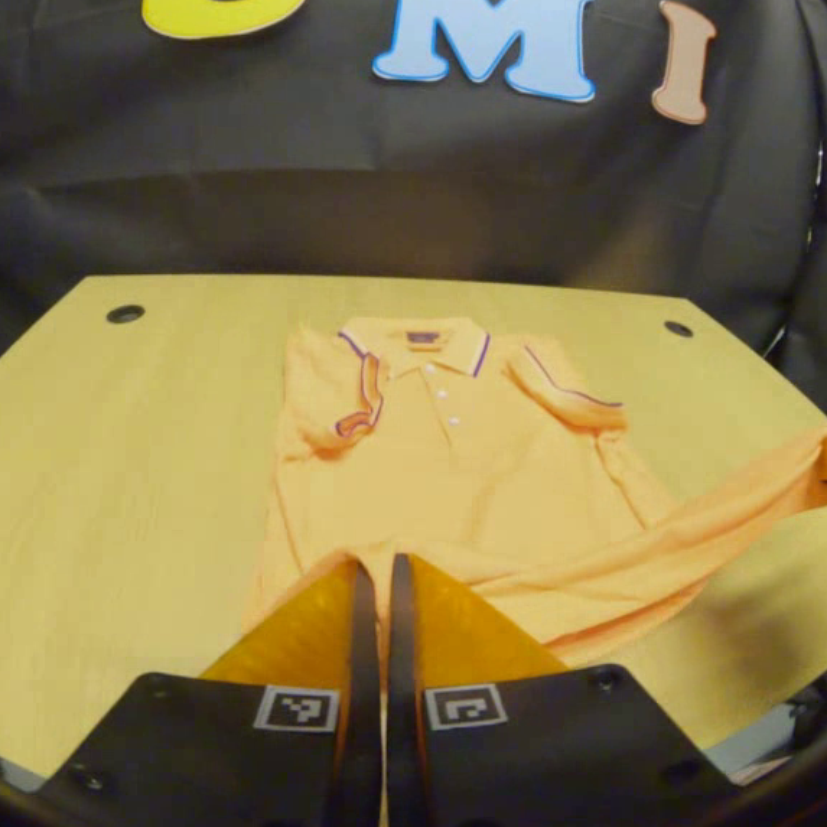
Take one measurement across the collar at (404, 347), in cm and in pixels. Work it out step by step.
True size ~ 16.6 cm
Edges: (355, 347), (488, 347)
Size in the image = 488 - 355 = 133 px
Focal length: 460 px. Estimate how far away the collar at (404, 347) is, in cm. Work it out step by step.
Depth = focal length * true size / size in the image = 460 * 16.6 / 133 = 57.4 cm
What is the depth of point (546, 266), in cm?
79.3
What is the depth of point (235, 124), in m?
0.65
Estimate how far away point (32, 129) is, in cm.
58.4
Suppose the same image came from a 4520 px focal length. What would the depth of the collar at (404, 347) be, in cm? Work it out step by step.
Depth = focal length * true size / size in the image = 4520 * 16.6 / 133 = 564.2 cm
